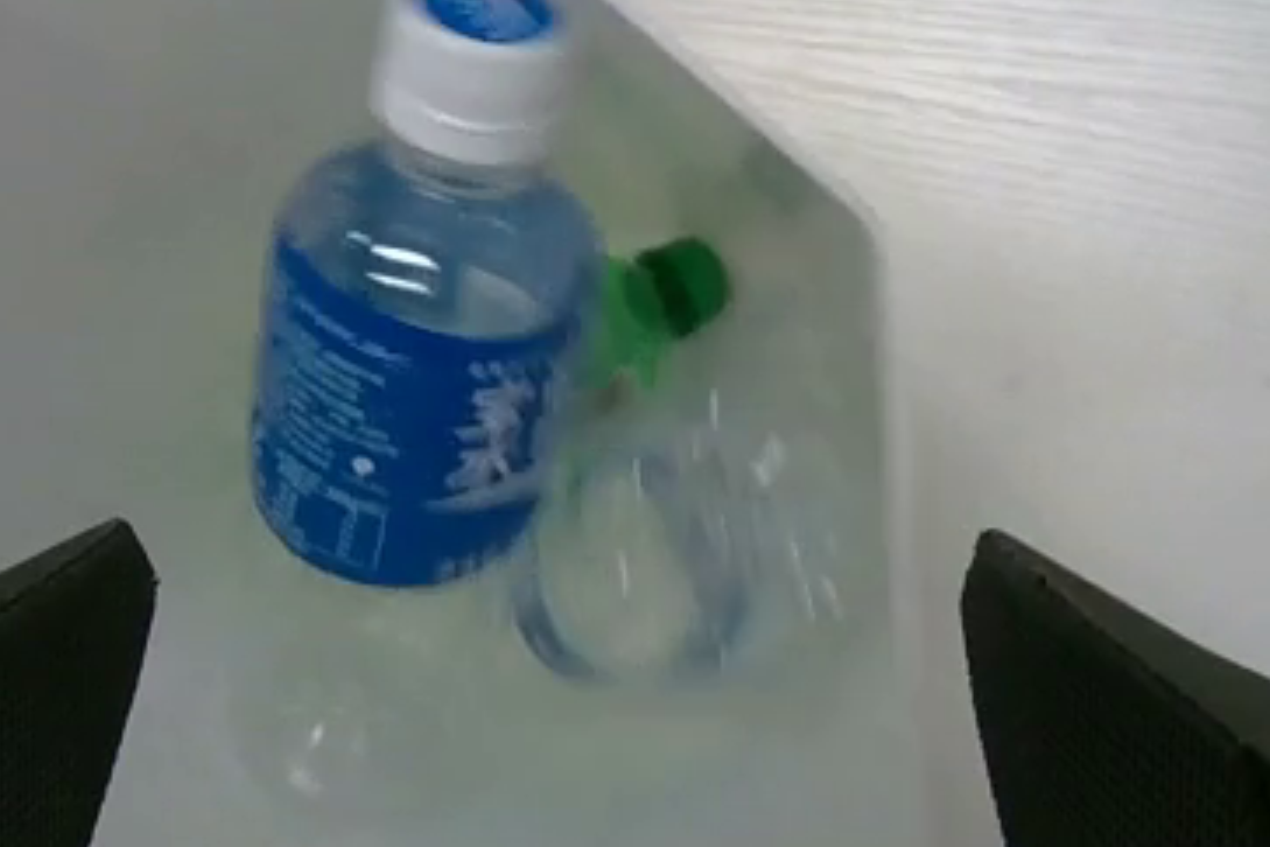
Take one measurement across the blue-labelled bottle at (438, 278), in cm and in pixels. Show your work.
True span ≈ 5.9 cm
Opposite edges: (274, 246), (583, 308)
Span in the image = √((583 - 274)² + (308 - 246)²) = 315 px
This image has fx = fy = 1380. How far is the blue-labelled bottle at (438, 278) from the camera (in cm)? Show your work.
Depth = focal length · true span / span in the image = 1380 · 5.9 / 315 = 25.8 cm
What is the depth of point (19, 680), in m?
0.12
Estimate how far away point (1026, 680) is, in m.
0.13
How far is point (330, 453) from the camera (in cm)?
26.4
